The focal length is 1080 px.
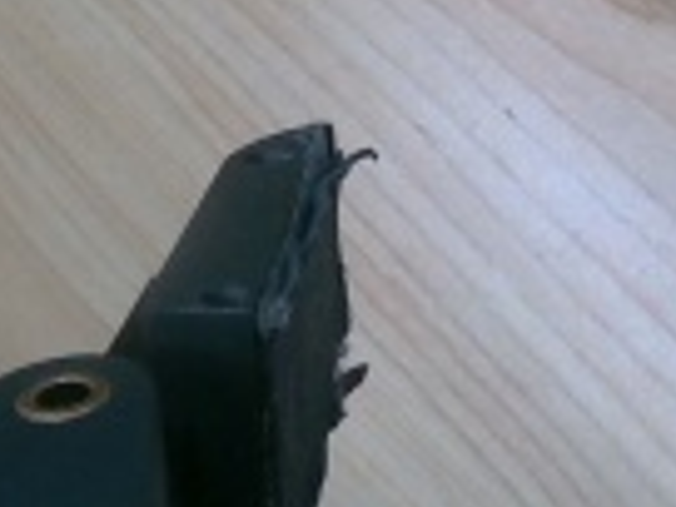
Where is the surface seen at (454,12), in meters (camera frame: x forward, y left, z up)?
(0.222, -0.025, 0.051)

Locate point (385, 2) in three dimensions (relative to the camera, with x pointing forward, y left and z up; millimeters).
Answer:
(229, -11, 54)

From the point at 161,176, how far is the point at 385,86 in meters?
0.05

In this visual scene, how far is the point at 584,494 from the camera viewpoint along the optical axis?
0.17 m

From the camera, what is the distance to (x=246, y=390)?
75mm

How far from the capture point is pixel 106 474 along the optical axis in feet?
0.22

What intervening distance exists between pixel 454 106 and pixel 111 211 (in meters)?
0.07

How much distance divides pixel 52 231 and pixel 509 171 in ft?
0.31

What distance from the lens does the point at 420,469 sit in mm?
185

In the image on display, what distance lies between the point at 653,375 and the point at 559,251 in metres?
0.03

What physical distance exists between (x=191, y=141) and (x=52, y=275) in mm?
38

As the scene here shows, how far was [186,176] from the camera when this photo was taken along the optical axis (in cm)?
22.6

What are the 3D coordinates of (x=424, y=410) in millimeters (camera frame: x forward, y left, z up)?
(190, -16, -27)

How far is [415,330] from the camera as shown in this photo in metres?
0.20

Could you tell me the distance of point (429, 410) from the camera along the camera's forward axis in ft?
0.62

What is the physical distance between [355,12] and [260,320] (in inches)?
6.56

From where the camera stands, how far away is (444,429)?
7.35 inches

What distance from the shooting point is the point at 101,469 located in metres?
0.07
